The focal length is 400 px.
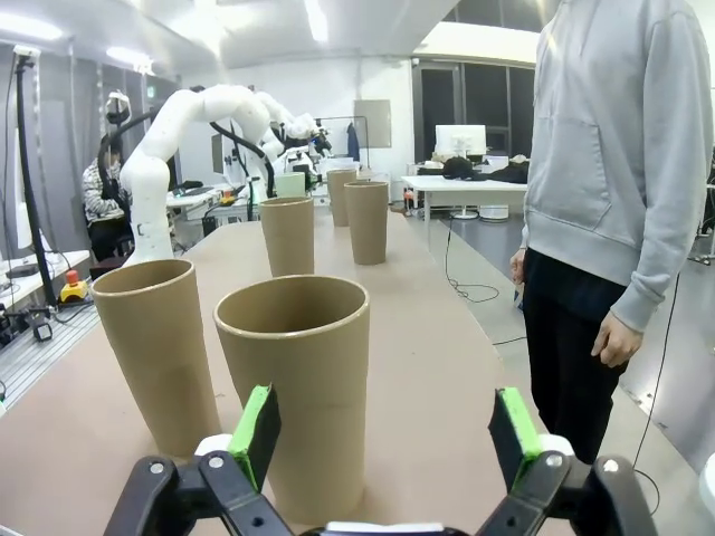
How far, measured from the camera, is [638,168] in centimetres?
55.7

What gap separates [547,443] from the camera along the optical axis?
0.305 ft

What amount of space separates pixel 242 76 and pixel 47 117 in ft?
11.05

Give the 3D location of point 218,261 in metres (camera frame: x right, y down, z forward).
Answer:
(-0.323, -0.051, 0.900)

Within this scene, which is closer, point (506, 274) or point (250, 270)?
point (250, 270)

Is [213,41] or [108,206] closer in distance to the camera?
[108,206]

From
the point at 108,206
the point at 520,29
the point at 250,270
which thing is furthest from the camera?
the point at 520,29

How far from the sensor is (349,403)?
22.8cm

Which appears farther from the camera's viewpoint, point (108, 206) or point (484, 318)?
point (108, 206)

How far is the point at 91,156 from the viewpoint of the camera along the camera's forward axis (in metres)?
3.91

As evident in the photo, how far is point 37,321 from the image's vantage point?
0.83m

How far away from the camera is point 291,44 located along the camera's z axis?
4.98 m

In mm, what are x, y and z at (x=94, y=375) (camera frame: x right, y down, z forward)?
(-347, 121, 446)

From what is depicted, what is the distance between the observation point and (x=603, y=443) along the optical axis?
1.35 metres

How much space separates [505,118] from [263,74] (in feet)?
13.13

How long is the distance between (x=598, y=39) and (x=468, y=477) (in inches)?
26.95

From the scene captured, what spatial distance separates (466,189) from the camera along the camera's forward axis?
1.94 m

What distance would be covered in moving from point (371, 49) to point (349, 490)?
636.9cm

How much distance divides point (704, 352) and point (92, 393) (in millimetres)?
2863

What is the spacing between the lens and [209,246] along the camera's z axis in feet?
3.46

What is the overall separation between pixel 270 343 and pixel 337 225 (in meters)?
0.99

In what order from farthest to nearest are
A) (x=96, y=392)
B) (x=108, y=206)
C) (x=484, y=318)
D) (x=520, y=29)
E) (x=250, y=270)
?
(x=520, y=29)
(x=108, y=206)
(x=484, y=318)
(x=250, y=270)
(x=96, y=392)

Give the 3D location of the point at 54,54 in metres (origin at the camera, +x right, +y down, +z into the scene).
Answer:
(-3.141, -2.383, 2.827)
